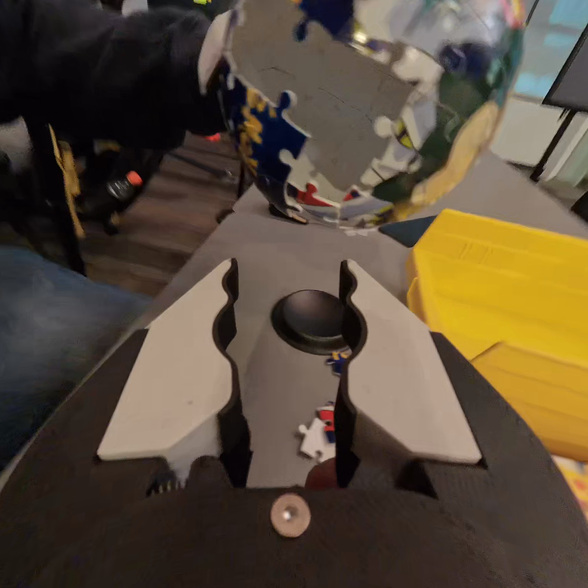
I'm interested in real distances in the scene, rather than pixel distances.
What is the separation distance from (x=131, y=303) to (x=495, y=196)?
34.58 inches

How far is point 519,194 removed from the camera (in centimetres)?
88.8

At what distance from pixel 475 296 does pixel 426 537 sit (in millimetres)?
404

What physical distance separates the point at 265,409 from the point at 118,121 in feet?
1.001

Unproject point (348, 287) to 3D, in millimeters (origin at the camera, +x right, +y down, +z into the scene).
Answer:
(21, -2, 122)

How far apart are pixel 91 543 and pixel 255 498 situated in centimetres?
2.4

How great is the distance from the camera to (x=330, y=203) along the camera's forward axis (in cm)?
13.7

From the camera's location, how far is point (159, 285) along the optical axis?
1.391 meters

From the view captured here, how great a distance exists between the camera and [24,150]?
3.385ft

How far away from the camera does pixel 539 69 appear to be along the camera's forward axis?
390.8cm

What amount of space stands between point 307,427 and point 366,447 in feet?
0.594

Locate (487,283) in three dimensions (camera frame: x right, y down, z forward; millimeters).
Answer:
(230, -12, 385)

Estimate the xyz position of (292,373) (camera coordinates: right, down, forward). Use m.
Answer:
(-0.001, 0.068, 0.277)

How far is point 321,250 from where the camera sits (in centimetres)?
46.0

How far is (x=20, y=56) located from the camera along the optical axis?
0.903ft

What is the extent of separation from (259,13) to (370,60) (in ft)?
0.142

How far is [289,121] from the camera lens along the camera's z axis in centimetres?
11.6

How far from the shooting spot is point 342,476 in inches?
7.35
